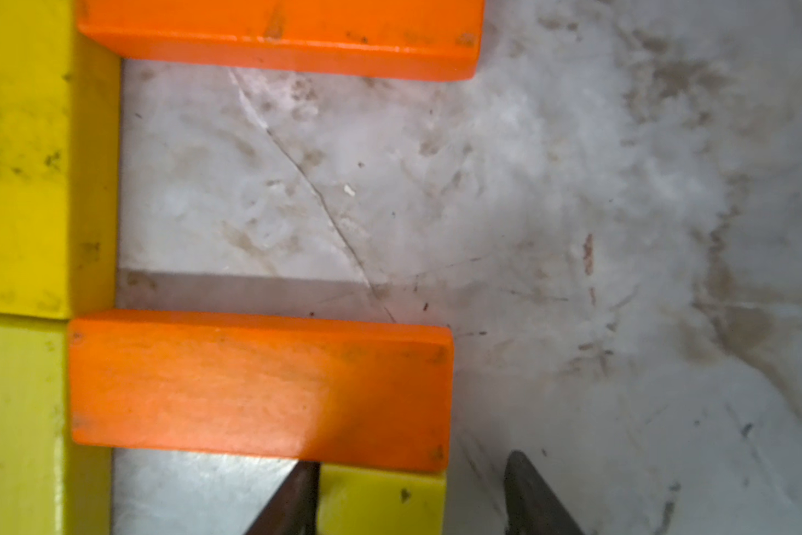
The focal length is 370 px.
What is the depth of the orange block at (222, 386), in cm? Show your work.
Actual size: about 8.8 cm
Edges: (69, 376), (450, 401)
Size in pixels = sqrt((450 - 69)^2 + (401 - 376)^2) = 382 px
Depth = focal length * actual size / size in pixels = 370 * 8.8 / 382 = 8.5 cm
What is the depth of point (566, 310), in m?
0.093
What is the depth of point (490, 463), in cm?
9.6
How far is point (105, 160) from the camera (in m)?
0.091
